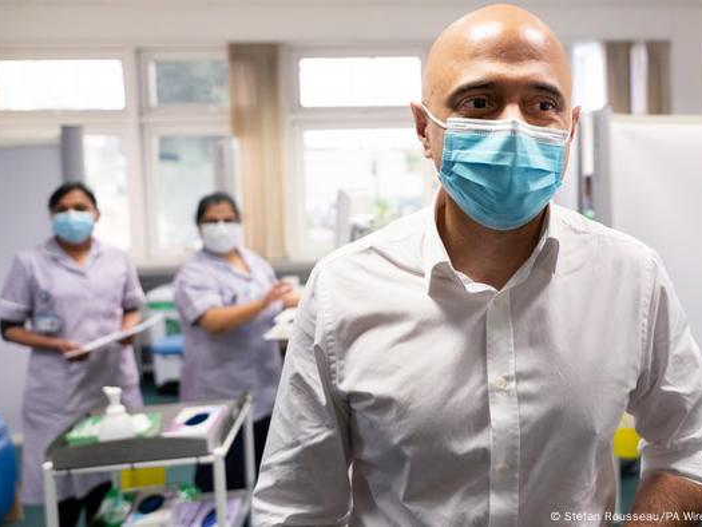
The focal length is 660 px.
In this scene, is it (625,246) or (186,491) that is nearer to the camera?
(625,246)

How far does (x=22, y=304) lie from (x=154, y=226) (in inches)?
124

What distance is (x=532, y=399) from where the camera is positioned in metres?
0.86

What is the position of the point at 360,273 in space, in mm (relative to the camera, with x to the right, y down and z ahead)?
(13, 14, 923)

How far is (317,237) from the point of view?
228 inches

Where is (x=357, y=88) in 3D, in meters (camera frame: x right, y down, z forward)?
(0.06, -1.50, 5.68)

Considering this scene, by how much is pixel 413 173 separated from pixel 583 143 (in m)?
3.39

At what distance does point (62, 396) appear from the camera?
8.15 feet

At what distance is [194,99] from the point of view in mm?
5628

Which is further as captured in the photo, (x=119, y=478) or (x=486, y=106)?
(x=119, y=478)

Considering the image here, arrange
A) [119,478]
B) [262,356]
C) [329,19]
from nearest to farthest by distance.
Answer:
[119,478] < [262,356] < [329,19]

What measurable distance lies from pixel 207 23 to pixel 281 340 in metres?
3.56

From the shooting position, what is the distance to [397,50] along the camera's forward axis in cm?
553

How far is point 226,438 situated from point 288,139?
3909mm

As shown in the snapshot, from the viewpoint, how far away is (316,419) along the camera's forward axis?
0.89 metres

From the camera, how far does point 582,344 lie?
88 cm

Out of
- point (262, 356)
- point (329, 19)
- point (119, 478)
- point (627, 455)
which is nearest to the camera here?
point (627, 455)

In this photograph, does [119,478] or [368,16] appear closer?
[119,478]

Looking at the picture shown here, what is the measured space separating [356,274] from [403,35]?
15.9 feet

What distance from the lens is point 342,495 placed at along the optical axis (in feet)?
3.05

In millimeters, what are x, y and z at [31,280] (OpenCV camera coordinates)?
(-1203, 63, 2539)

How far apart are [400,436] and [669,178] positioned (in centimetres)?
184

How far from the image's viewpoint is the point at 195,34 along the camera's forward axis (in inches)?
207
